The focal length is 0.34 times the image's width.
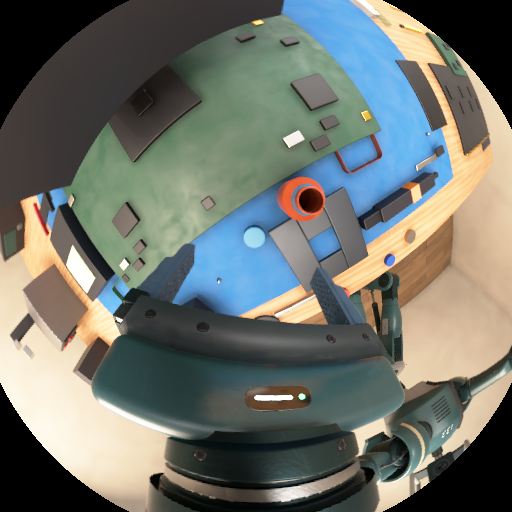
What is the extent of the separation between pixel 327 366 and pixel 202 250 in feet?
0.809

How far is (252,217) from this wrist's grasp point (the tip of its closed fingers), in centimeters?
11.0

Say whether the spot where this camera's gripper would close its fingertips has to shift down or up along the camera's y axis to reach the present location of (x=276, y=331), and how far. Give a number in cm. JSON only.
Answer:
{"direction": "down", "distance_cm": 2.0}

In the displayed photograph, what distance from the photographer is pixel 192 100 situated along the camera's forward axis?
14.7 centimetres

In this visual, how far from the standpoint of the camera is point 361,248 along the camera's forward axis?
0.843ft

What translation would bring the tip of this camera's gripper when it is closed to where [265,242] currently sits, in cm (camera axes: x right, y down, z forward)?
(1.4, -2.9, 10.7)

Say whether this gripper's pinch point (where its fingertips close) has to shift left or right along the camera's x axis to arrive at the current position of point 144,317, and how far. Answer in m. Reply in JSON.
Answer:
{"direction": "left", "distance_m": 0.040}

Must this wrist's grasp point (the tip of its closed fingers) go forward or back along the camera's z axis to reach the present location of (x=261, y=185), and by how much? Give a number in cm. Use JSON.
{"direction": "forward", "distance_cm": 5.8}

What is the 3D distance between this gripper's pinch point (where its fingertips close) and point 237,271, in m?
0.133

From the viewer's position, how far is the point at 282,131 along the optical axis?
0.178 meters

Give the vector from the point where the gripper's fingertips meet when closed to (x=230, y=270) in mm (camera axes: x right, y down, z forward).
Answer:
(-42, 15, 128)

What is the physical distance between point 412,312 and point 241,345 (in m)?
2.204

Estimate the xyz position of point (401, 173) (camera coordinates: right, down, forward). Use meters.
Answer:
(0.257, -0.146, 0.202)

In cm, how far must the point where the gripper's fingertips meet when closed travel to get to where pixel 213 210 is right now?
11.6

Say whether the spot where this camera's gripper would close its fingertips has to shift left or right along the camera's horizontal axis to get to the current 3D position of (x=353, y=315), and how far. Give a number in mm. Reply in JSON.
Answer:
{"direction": "right", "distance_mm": 63}

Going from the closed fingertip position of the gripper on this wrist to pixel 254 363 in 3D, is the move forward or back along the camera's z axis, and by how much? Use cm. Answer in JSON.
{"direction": "back", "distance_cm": 10.4}

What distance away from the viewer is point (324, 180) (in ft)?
0.715

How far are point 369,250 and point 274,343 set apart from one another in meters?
0.306

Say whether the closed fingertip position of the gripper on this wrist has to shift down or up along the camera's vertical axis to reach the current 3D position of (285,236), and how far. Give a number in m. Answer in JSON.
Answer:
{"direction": "up", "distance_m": 0.037}

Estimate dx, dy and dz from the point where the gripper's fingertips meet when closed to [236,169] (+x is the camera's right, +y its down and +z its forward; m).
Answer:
(-0.025, -0.119, 0.048)
